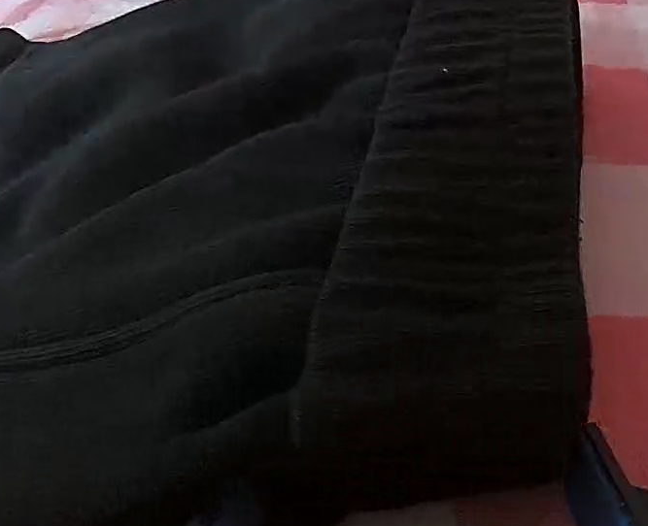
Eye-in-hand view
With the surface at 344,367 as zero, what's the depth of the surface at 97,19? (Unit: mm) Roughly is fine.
278 millimeters.

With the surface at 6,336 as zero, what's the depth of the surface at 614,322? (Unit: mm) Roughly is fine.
-38 millimeters.

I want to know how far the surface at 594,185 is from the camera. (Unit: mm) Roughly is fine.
172 millimeters.

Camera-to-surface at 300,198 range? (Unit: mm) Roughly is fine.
165 millimeters.

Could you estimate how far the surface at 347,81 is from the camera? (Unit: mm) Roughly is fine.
184 millimeters.

